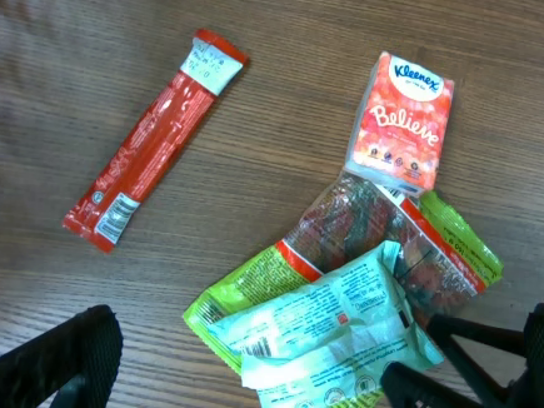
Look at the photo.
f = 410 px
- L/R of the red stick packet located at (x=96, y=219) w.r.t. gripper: left
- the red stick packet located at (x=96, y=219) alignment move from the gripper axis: 14.2 centimeters left, 5.8 centimeters down
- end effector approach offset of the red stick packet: 14.5 centimeters
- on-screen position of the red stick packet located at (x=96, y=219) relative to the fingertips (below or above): above
